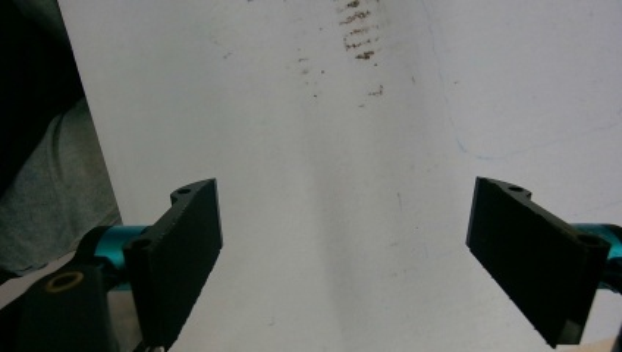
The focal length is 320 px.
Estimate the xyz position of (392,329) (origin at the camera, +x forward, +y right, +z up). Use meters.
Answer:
(0.286, 0.075, -0.138)

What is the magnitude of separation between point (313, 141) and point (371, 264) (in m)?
0.12

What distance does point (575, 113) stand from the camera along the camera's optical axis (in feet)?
0.95

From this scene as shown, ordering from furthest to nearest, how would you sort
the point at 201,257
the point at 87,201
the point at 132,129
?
the point at 87,201 → the point at 132,129 → the point at 201,257

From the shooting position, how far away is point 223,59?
270 millimetres

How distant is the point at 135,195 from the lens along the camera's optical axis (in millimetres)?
269

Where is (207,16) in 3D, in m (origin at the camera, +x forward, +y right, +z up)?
(0.268, -0.086, 0.135)

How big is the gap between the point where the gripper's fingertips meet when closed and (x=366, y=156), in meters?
0.17

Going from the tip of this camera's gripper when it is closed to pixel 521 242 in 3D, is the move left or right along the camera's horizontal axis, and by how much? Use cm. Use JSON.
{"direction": "right", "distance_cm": 4.5}

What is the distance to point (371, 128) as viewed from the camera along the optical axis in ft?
0.91

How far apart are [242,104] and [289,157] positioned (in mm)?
60

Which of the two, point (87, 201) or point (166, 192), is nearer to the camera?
point (166, 192)

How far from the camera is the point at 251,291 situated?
278 mm

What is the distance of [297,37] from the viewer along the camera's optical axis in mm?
272

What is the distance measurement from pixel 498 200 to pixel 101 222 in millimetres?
390

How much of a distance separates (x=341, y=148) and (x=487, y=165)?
0.13 metres

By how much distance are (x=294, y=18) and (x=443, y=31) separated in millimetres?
132

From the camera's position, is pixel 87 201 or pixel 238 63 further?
pixel 87 201

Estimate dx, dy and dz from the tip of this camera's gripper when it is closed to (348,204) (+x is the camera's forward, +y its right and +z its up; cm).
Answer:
(16.8, 2.5, -1.6)

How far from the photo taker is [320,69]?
0.27 m

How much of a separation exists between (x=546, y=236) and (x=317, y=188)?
0.21 metres

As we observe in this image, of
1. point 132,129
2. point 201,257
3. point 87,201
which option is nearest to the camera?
point 201,257

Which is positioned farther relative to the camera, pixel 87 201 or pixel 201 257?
pixel 87 201

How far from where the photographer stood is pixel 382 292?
284mm

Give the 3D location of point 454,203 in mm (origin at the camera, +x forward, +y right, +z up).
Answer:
(285, 130, -24)

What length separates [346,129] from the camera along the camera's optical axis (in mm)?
278

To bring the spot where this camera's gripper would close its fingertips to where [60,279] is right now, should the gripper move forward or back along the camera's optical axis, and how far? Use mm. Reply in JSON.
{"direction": "back", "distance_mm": 53}
